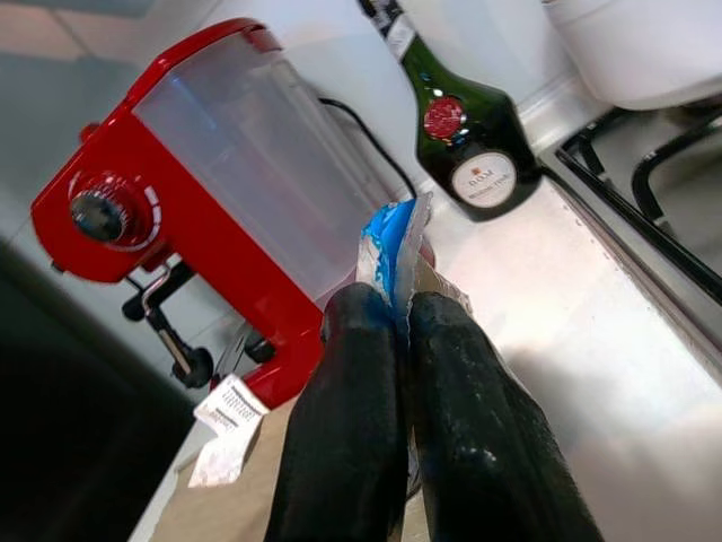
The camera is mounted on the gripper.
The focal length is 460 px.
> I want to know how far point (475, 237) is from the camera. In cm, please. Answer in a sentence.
The distance from the camera to point (475, 237) comes out to 44.0cm.
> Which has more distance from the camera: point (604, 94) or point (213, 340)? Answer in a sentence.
Measured from the camera, the farther of point (213, 340) and point (604, 94) is point (213, 340).
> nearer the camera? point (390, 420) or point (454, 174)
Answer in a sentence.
In this photo, of point (390, 420) and point (454, 174), the one closer to the camera is point (390, 420).
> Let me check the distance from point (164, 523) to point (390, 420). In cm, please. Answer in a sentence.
A straight line from point (164, 523) to point (390, 420) would be 43.9cm long.
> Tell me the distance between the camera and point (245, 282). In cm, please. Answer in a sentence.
Point (245, 282) has a depth from the camera of 38.0cm.
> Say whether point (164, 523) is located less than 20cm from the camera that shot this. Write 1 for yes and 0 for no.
0
